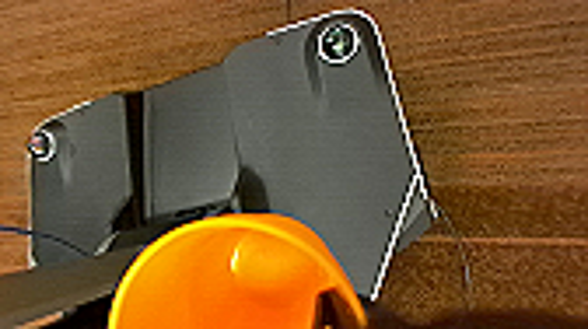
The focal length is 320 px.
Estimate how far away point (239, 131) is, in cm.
46.1
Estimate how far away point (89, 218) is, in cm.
52.9
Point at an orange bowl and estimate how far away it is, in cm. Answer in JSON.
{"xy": [232, 285], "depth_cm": 15.6}
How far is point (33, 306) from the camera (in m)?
0.20
